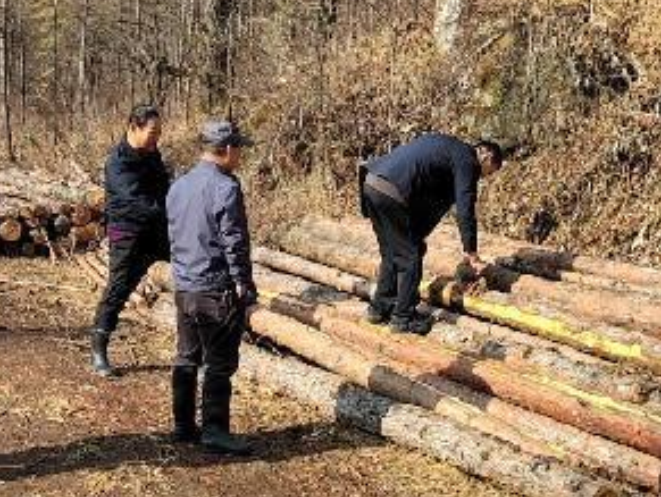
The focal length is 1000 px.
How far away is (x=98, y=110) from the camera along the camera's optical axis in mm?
19580

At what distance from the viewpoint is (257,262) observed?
10.9 m

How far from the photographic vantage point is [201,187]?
6.17m

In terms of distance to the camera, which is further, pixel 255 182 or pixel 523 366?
pixel 255 182

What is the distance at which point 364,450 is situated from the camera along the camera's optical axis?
22.0 feet

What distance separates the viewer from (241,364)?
804cm

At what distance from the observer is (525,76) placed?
1204cm

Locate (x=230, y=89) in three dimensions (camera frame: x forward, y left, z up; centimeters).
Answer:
(1577, 161, 255)

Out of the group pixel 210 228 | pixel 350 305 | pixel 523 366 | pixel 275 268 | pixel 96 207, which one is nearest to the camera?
pixel 210 228

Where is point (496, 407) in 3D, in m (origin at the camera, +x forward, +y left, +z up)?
(6.75, -1.08, -1.05)

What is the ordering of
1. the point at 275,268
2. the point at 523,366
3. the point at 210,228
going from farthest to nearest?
the point at 275,268
the point at 523,366
the point at 210,228

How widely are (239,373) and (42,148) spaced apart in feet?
39.9

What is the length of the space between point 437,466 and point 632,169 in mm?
5370

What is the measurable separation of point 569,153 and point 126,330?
5325mm

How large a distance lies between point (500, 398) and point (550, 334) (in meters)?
1.07

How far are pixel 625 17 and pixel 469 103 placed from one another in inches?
81.9

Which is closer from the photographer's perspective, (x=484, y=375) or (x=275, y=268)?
(x=484, y=375)

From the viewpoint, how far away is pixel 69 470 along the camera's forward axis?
233 inches

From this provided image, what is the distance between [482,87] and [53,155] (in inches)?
347

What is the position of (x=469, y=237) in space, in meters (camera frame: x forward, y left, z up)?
(8.15, -1.10, 0.10)

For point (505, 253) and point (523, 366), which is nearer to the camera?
point (523, 366)

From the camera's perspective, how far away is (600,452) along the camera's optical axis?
6121mm

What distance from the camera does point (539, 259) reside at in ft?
30.2
